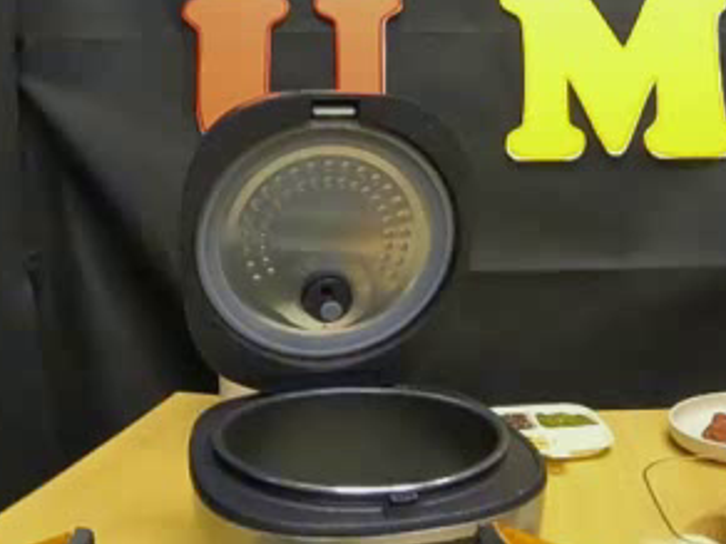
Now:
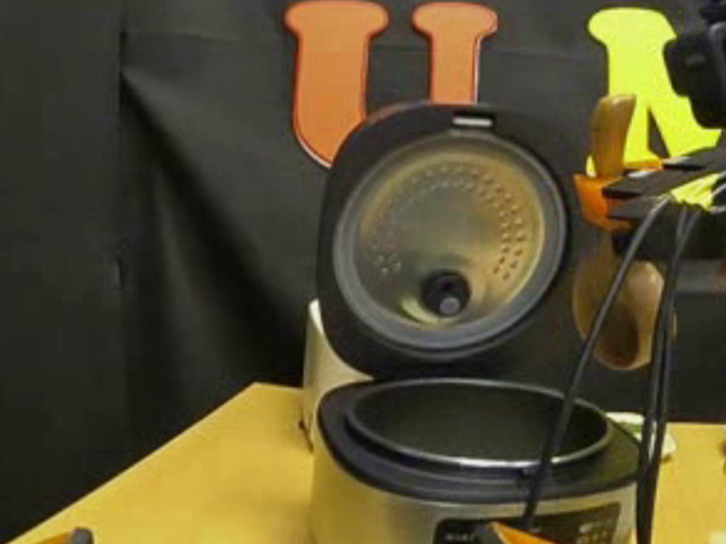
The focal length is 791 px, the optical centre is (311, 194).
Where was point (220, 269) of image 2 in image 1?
[136, 277]
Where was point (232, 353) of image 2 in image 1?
[157, 362]
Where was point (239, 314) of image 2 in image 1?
[160, 322]
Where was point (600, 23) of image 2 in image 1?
out of view
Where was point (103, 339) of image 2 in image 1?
[23, 354]
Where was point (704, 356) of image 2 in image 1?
[640, 338]
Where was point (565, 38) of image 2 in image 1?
[474, 13]
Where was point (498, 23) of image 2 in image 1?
[403, 2]
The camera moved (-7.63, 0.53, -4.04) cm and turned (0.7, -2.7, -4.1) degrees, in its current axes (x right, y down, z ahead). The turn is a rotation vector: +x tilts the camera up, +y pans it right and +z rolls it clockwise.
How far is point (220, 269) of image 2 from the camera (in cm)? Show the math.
Match in image 1: (136, 277)
Lens distortion: too large to triangulate
Depth ≈ 117.0 cm
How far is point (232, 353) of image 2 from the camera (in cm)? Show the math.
Match in image 1: (157, 362)
Lens distortion: too large to triangulate
Depth ≈ 117.3 cm
